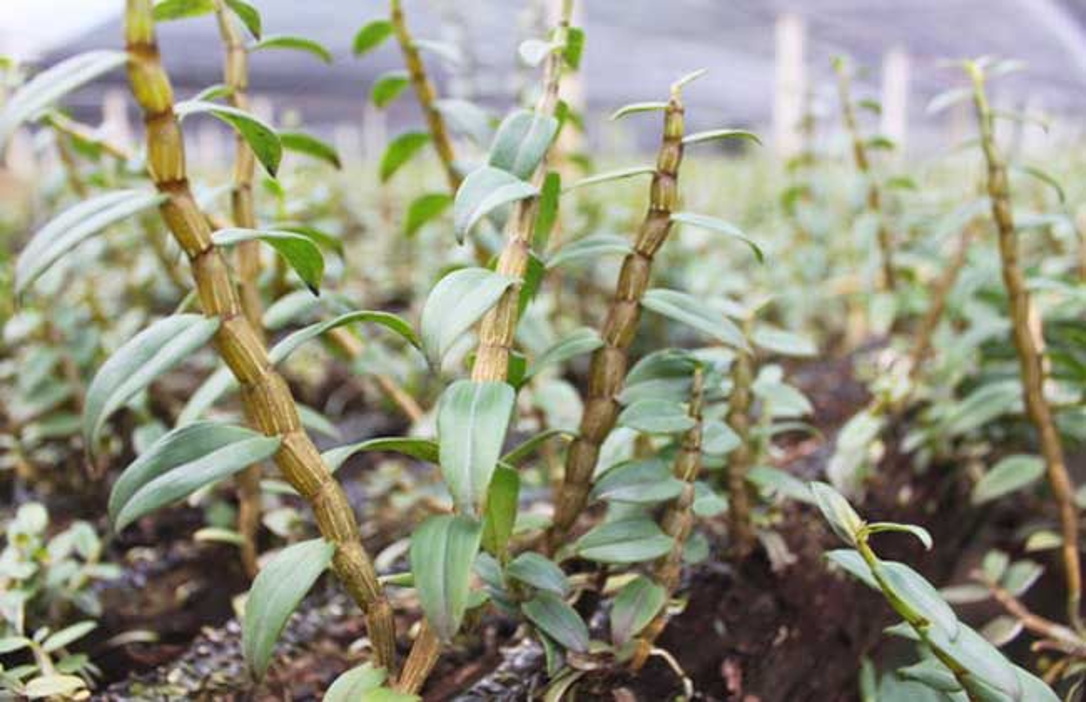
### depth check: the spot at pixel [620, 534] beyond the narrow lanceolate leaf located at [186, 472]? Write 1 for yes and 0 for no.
1

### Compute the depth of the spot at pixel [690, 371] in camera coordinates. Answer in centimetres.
48.4 cm

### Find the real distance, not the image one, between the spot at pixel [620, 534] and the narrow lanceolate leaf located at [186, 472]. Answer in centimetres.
16.5 cm

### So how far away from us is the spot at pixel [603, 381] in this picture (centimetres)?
46.0 cm

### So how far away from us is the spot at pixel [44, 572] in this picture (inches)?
21.6 in

